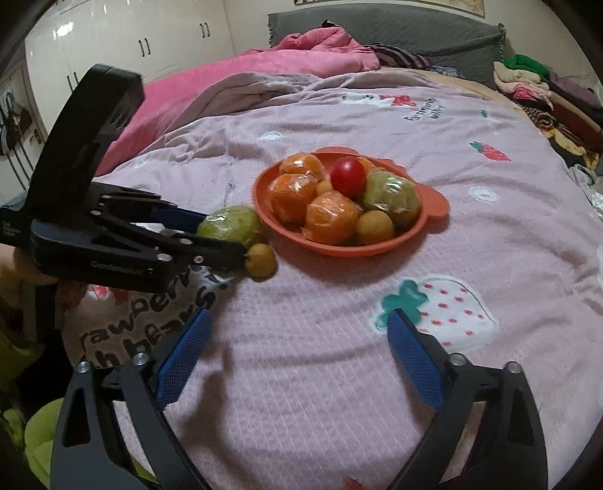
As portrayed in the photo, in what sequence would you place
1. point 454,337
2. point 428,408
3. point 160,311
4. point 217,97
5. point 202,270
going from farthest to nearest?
1. point 217,97
2. point 202,270
3. point 160,311
4. point 454,337
5. point 428,408

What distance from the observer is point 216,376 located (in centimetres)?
11.2

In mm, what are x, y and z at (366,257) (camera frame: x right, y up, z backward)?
(45, -6, -150)

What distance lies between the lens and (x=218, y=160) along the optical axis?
0.292 m

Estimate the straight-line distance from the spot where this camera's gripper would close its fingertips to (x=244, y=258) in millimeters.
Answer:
58

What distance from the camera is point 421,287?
0.128m

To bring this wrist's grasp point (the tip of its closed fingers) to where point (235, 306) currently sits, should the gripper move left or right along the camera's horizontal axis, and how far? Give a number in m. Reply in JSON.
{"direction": "left", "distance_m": 0.044}

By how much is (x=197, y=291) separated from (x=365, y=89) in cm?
58.6

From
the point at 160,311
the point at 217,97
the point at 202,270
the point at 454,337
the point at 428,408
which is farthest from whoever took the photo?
the point at 217,97

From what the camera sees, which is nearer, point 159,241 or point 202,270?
point 159,241

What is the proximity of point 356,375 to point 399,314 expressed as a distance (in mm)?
39

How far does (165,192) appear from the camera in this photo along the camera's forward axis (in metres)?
0.238

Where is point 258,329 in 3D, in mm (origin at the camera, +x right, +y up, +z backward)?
(-24, -50, -134)

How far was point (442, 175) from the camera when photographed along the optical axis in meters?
0.197

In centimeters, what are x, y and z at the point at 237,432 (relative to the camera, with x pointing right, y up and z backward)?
(-3.1, -9.3, -8.6)

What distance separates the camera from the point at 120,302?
15.2cm

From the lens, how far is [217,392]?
104 millimetres

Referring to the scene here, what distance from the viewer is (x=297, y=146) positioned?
0.879 ft

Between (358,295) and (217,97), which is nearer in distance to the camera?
(358,295)

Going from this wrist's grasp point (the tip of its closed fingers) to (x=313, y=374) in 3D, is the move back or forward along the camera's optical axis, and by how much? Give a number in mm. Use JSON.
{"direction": "back", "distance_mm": 21}

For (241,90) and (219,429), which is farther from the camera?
(241,90)

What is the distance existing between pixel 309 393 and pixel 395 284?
82 millimetres

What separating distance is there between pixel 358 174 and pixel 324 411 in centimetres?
15.4

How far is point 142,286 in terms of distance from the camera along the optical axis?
3.68 inches

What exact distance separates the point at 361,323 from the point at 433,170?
18.1 centimetres

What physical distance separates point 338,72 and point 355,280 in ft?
2.559

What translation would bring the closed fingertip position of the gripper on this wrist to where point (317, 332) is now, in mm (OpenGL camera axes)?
(10, -12, 3)
